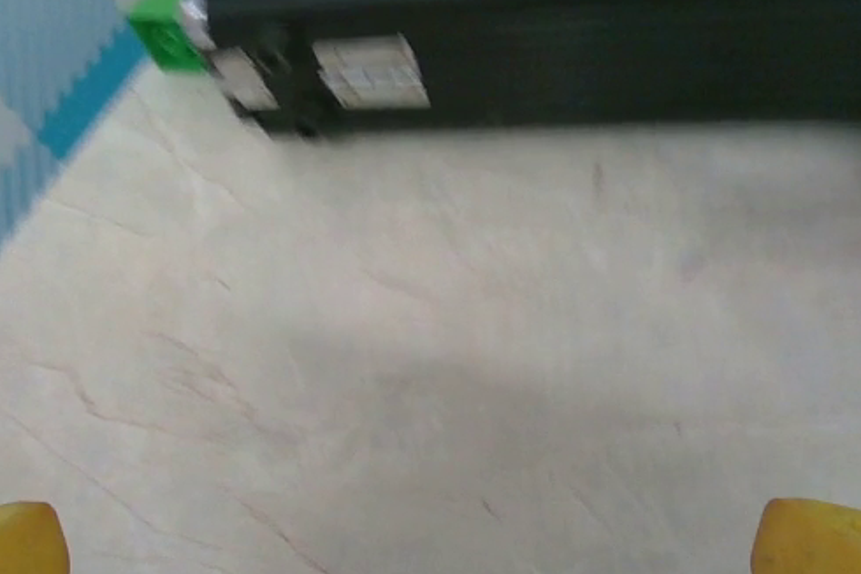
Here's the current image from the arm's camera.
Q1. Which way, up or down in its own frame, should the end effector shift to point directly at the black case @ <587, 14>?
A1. Up.

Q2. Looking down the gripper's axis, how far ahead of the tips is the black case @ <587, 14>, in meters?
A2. Approx. 0.126m.

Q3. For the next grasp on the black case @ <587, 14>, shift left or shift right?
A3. right

